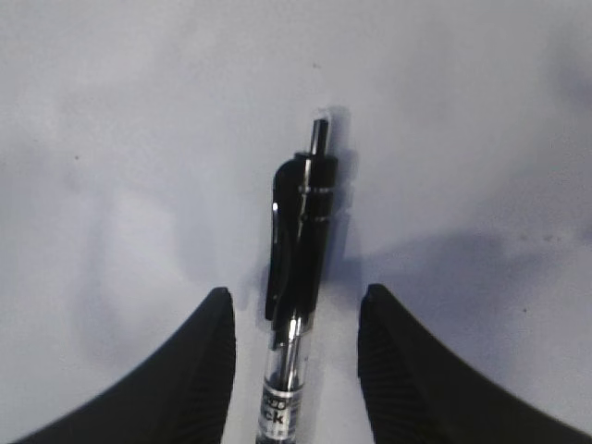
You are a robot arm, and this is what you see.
Find the distance between the surface at (376,169) and the camera. (in inches) Tell me briefly.
=> Roughly 4.7 in from the viewpoint.
Estimate how far the surface at (250,387) lies from the surface at (376,169) in the physical scene. (in inches) Tell me briefly.
=> I get 3.0 in.
Distance of the surface at (569,220) from the lens? (in inches) Tell me briefly.
=> 4.6 in from the camera.
distance from camera to the surface at (250,387)? (in inches) Tell me briefly.
=> 5.5 in.
